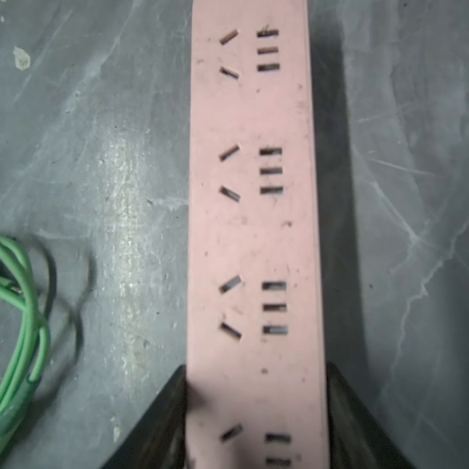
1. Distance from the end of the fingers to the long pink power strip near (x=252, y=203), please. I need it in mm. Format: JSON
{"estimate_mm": 59}
